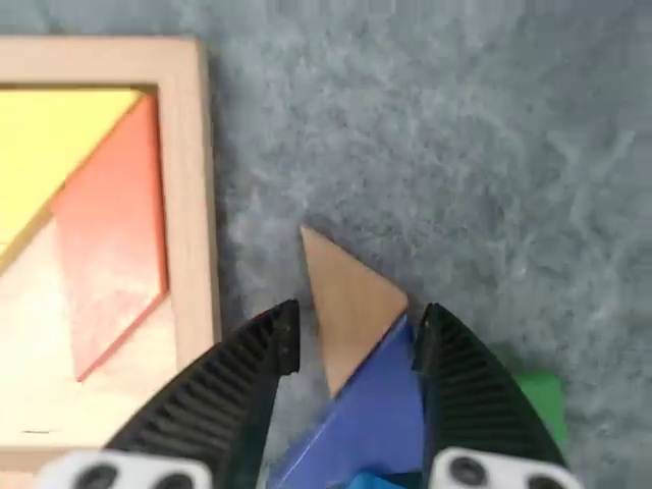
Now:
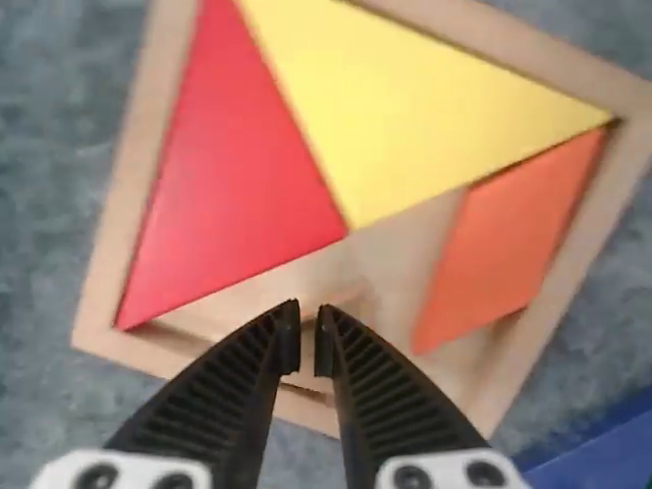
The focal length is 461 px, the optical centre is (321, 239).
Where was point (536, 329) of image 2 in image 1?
[199, 317]
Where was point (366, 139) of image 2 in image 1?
out of view
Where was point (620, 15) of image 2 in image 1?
out of view
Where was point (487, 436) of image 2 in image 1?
hidden
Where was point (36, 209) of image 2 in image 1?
out of view
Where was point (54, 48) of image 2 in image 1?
out of view
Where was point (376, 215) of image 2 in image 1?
out of view
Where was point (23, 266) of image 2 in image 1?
out of view
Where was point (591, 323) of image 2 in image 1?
[277, 286]
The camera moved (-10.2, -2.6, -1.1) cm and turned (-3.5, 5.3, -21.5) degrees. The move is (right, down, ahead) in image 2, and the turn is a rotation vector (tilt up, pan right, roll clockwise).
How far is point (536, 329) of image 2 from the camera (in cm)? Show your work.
Match in image 1: (199, 317)
Lens distortion: small
Without the rotation = (199, 317) rotated by (3.5, -5.3, 21.5) degrees = (138, 232)
Parallax in x = 138 − 536 = -398 px
Pixels from centre = 138 − 321 = -183 px
Depth = (focal length × move right − pixels from centre × move ahead) / parallax = (461 × (-10.2) − (-183) × (-1.1)) / (-398) = (-4702.2 − 201.3) / (-398) = -4903.5 / (-398) = 12.3 cm
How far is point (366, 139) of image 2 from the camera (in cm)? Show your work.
Match in image 1: out of view, so can't triangulate
Depth by eye ≈ 10.9 cm
